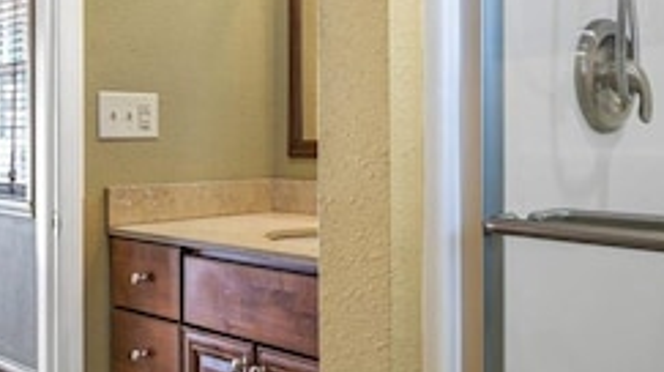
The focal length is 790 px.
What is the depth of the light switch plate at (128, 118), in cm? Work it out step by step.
Endpoints: (97, 115), (159, 115)
Actual size ≈ 16.4 cm
Size in the image = 159 - 97 = 62 px
Distance = focal length × actual size / size in the image = 790 × 16.4 / 62 = 209.0 cm
